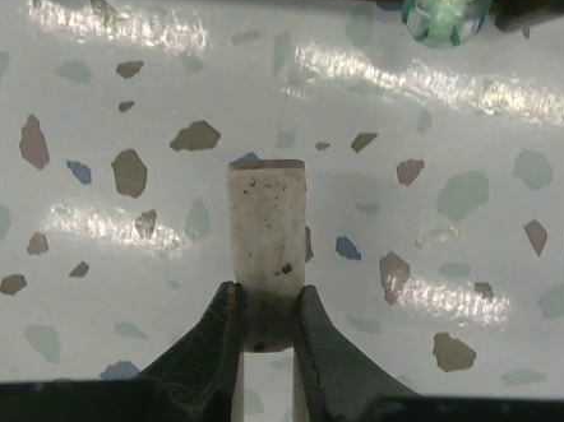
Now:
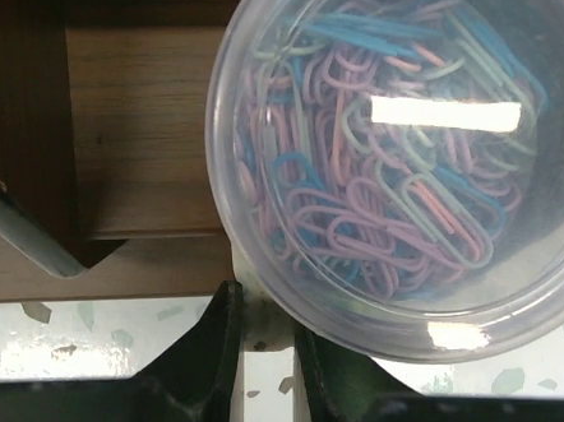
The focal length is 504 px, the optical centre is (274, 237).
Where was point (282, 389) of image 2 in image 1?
[355, 146]
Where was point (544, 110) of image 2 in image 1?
out of view
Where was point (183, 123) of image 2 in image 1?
out of view
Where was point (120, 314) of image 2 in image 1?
[193, 31]
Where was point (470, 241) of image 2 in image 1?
out of view
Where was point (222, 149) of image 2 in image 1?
out of view
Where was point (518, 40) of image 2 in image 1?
out of view
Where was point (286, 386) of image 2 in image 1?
[360, 144]
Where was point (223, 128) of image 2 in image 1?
out of view
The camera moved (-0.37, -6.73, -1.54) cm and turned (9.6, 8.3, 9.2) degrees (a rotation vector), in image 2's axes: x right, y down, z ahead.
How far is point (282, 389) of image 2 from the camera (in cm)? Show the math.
Match in image 1: (355, 146)
Lens distortion: small
Corrected for the turn = (355, 146) rotated by (-9.6, -8.3, -9.2) degrees = (272, 226)
Disparity in y = 226 - 389 = -163 px
Pixels from centre = 226 - 237 = -11 px
Depth = (focal length * move down - pixels from centre * move ahead) / disparity = (504 * (-6.73) - (-11) * (-1.54)) / (-163) = (-3391.92 - 16.94) / (-163) = -3408.86 / (-163) = 20.9 cm
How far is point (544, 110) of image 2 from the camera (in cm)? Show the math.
Match in image 1: out of view, so can't triangulate
Estimated depth: about 7.9 cm
